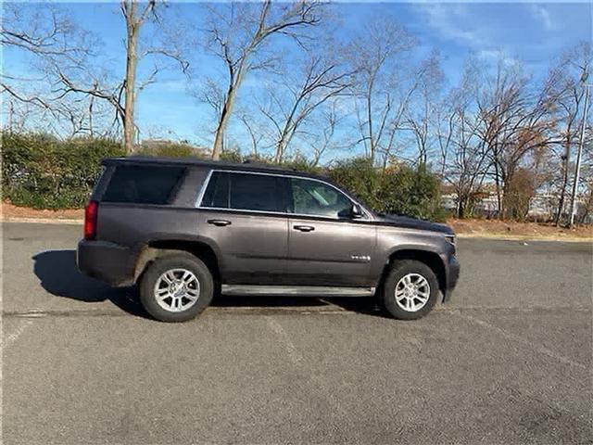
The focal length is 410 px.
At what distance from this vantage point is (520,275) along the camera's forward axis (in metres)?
8.64

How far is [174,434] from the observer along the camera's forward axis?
2732 millimetres

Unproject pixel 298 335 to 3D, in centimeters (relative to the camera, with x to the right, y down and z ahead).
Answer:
(3, 127, 461)

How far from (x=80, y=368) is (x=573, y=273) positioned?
1008cm

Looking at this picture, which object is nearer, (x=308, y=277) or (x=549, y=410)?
(x=549, y=410)

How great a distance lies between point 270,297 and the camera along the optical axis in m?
5.95

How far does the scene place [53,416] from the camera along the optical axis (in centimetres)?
282

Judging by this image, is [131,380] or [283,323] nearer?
[131,380]

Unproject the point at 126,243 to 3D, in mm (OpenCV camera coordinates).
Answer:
(-1945, 238, 4684)

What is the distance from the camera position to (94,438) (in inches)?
104

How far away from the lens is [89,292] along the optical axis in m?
5.70

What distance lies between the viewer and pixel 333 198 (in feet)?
17.2

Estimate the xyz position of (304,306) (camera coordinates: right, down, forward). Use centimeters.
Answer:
(11, 116, 566)

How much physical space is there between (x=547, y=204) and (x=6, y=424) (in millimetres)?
21712

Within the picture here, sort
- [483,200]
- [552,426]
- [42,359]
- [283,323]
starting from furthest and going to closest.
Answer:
[483,200] → [283,323] → [42,359] → [552,426]

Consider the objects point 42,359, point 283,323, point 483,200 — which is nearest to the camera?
point 42,359

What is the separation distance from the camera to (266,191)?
16.8 feet

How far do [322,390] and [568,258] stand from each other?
36.7 ft

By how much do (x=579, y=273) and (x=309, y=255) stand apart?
25.2 ft

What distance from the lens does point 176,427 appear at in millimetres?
2803

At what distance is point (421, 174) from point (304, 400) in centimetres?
1412

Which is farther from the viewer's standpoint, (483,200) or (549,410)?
(483,200)

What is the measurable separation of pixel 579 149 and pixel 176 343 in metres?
19.8
